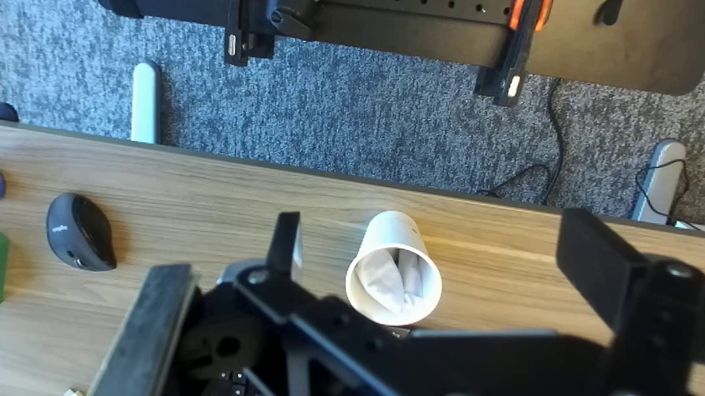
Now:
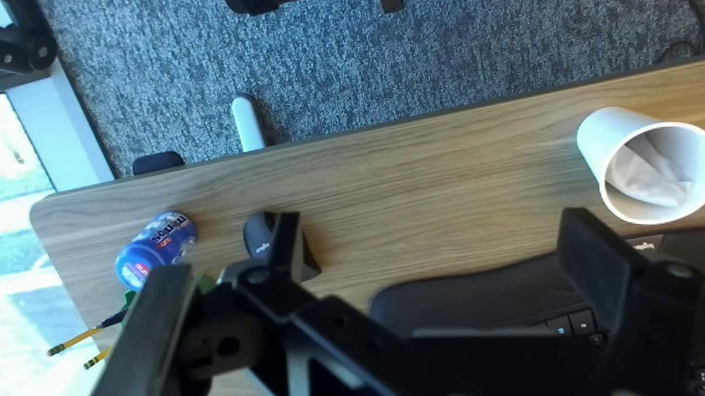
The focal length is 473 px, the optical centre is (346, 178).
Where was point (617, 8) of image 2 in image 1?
[502, 117]
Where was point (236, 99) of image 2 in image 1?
[141, 63]
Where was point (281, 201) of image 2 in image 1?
[97, 190]
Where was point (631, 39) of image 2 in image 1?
[504, 147]
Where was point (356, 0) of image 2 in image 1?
hidden
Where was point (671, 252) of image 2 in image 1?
hidden
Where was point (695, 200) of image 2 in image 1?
[415, 314]
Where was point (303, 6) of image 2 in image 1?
hidden
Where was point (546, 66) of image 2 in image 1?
[431, 143]
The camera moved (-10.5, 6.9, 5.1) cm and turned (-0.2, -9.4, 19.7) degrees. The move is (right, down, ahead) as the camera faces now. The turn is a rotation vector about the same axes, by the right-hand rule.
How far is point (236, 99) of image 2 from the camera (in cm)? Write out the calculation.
Match in image 1: (141, 63)
Lens distortion: small
Corrected for the turn = (141, 63) rotated by (0.2, 9.4, -19.7) degrees = (202, 127)
Disparity in x = 202 - 236 = -34 px
Pixels from centre = 202 - 346 = -144 px
Depth = (focal length × move right - pixels from centre × move ahead) / disparity = (473 × (-10.5) - (-144) × 5.1) / (-34) = (-4966.5 - (-734.4)) / (-34) = -4232.1 / (-34) = 124.5 cm
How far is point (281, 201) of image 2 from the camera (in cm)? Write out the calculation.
Match in image 1: (97, 190)
Lens distortion: small
Corrected for the turn = (97, 190) rotated by (0.2, 9.4, -19.7) degrees = (204, 253)
Disparity in x = 204 - 281 = -77 px
Pixels from centre = 204 - 346 = -142 px
Depth = (focal length × move right - pixels from centre × move ahead) / disparity = (473 × (-10.5) - (-142) × 5.1) / (-77) = (-4966.5 - (-724.2)) / (-77) = -4242.3 / (-77) = 55.1 cm
